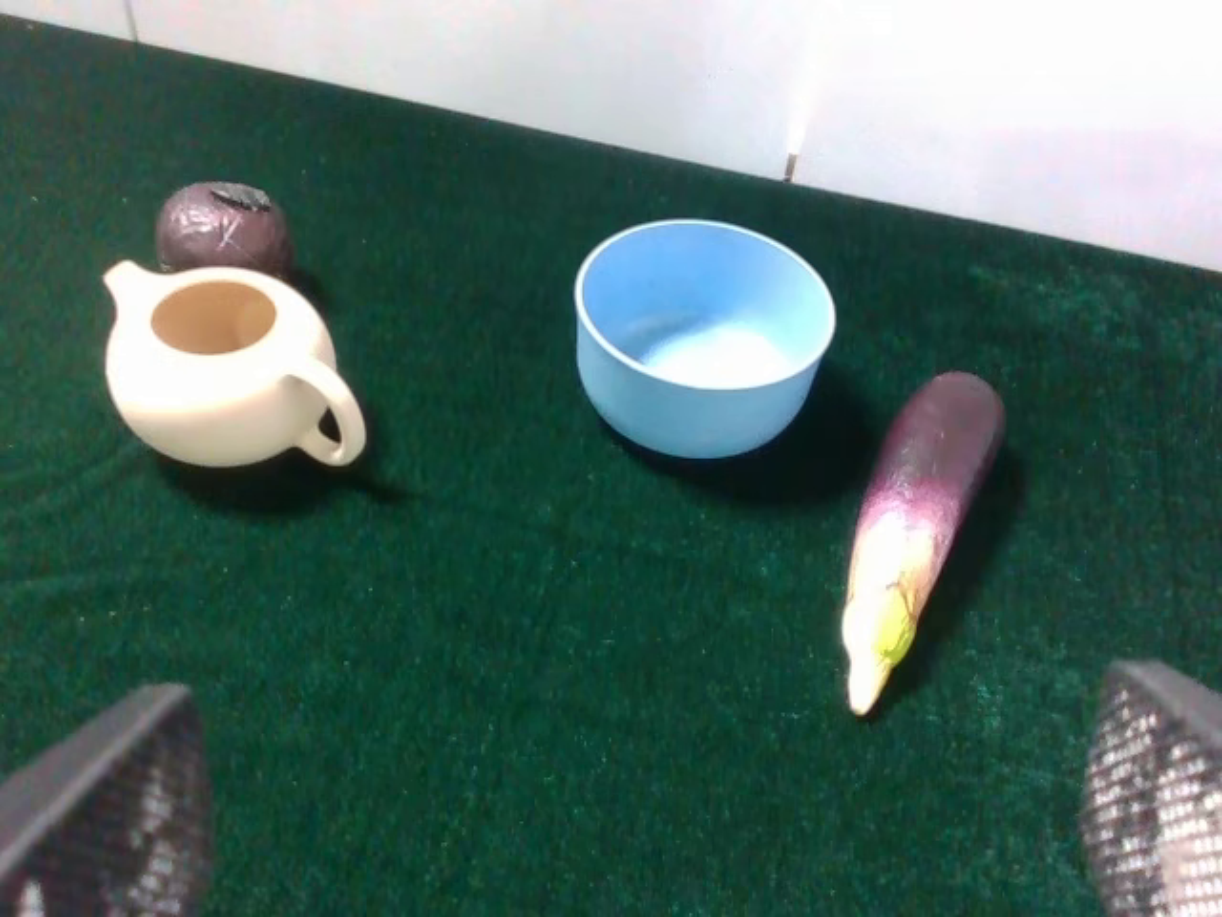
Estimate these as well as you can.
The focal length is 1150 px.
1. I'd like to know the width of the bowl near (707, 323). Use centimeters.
That'd be about 10.9 centimeters.
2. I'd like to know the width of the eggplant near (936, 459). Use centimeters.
That'd be about 3.7 centimeters.
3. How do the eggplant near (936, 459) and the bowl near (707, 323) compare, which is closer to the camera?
I'd say the eggplant.
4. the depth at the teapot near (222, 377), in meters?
0.445 meters or so.
